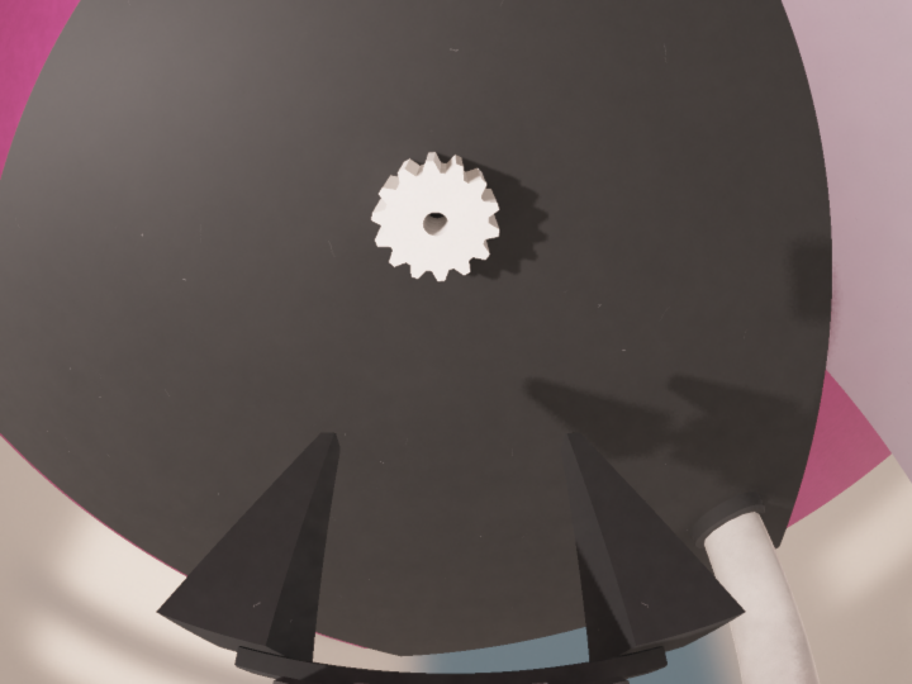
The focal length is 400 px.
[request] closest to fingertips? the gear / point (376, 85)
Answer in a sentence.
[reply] The gear is closer.
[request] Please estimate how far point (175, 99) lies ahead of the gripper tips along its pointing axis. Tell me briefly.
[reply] Still 7.4 cm.
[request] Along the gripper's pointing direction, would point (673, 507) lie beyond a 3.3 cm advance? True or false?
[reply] true
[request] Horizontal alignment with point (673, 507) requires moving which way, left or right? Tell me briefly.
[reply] Should be right.
